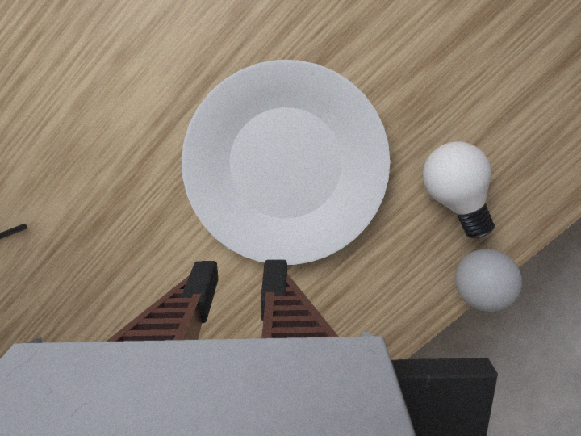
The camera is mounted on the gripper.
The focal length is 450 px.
Operator: Tell me: the ball at (488, 280) or the spot at pixel (17, 336), which is nearer the camera?
A. the ball at (488, 280)
B. the spot at pixel (17, 336)
Robot: A. the ball at (488, 280)
Operator: Tell me: the spot at pixel (294, 278) or the bulb at (461, 185), which is nearer the camera?
A. the bulb at (461, 185)
B. the spot at pixel (294, 278)
Robot: A. the bulb at (461, 185)
Operator: Do you think the spot at pixel (400, 13) or the spot at pixel (64, 269) is closer to the camera?
A. the spot at pixel (64, 269)
B. the spot at pixel (400, 13)
Robot: B. the spot at pixel (400, 13)
Operator: Estimate depth: the plate at (286, 161).
A. 399 mm
B. 271 mm
Robot: A. 399 mm
Operator: How far does the camera sit from the spot at pixel (49, 157)?
A. 395 mm
B. 944 mm
C. 610 mm
Robot: A. 395 mm
Operator: Depth to the spot at pixel (390, 147), please.
A. 402 mm
B. 868 mm
C. 1878 mm
Robot: A. 402 mm
